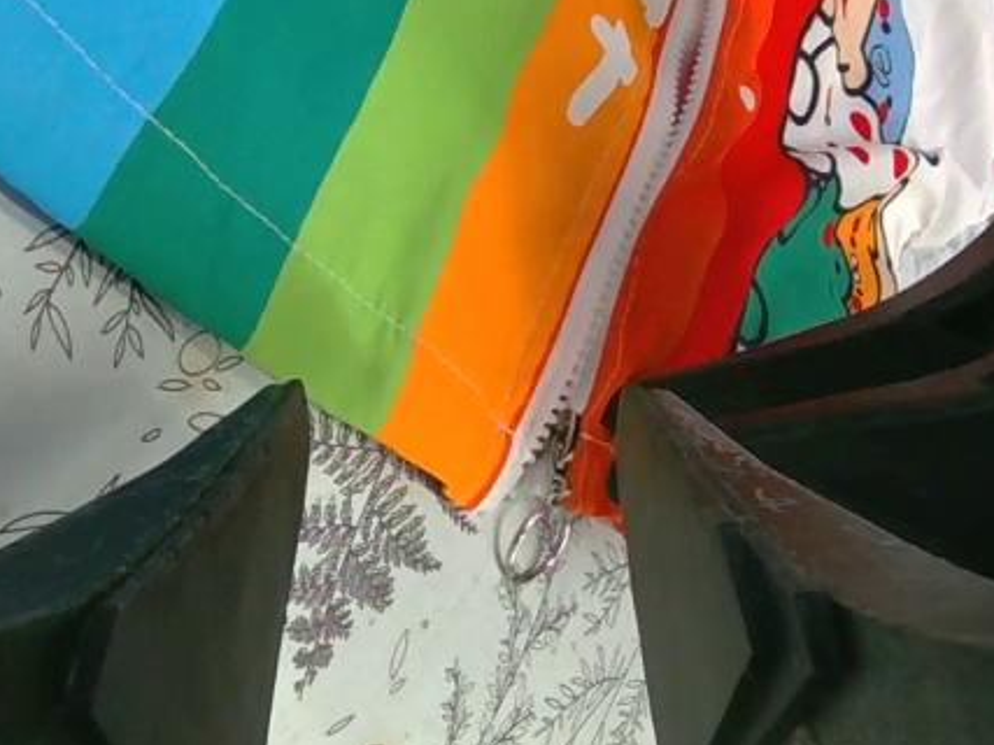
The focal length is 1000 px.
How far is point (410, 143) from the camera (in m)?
0.19
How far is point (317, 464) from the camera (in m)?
0.18
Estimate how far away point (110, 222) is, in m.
0.14
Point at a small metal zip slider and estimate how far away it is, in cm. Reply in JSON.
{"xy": [550, 520], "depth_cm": 23.6}
